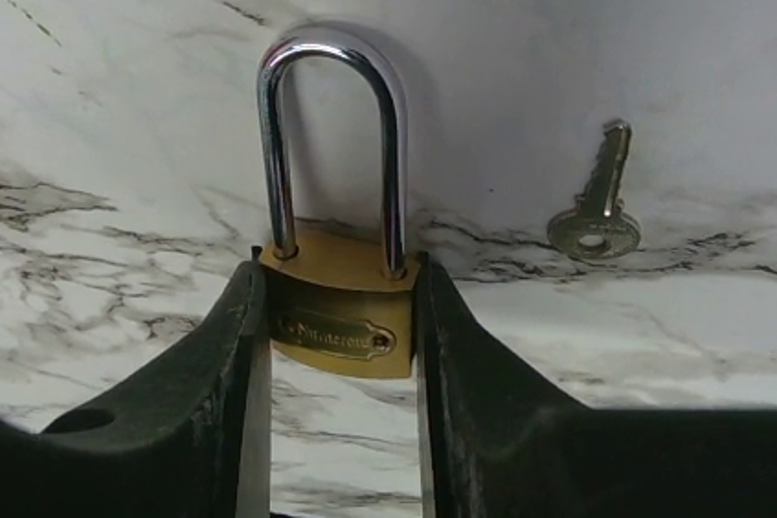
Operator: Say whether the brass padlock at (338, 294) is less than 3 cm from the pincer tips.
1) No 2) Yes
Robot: 2)
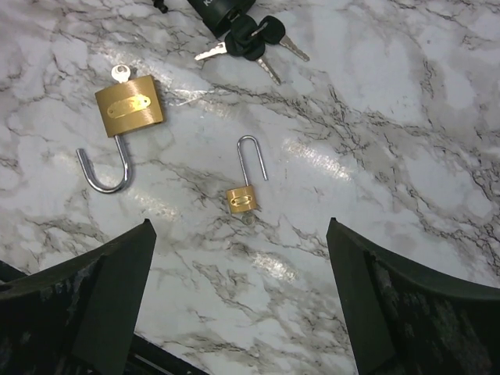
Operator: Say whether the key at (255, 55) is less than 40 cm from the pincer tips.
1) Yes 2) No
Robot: 1)
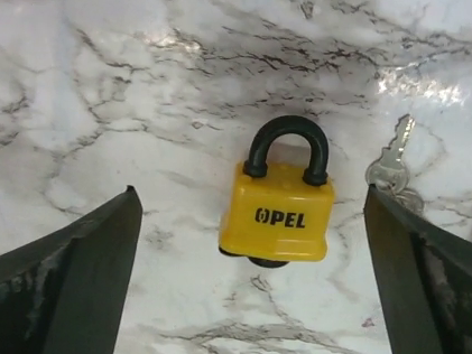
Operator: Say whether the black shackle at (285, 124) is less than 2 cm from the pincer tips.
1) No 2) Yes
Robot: 1)
